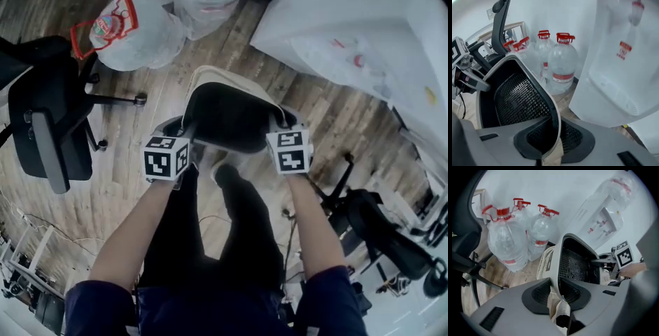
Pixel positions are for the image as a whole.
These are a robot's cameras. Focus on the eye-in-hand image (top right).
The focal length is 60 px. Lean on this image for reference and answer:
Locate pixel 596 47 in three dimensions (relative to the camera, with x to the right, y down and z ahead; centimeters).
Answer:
(12.4, -10.9, 15.4)

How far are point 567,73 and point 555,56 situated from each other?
0.546ft

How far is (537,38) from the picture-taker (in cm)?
96.5

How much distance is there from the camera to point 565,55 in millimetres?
408

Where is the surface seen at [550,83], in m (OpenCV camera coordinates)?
(-0.050, 0.007, 0.681)

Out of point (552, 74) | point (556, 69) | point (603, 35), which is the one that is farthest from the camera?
point (552, 74)

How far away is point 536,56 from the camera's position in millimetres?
454

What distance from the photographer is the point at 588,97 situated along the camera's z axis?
0.910 feet

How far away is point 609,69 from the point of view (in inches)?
6.28

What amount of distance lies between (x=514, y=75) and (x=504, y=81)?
0.143 feet

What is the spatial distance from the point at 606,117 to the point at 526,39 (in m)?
0.62

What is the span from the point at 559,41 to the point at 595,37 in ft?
1.00

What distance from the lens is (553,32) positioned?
1.980ft

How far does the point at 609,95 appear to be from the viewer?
0.17m

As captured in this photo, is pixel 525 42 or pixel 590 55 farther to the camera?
pixel 525 42

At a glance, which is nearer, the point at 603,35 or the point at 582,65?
the point at 603,35

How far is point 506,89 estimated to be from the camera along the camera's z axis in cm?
17.0
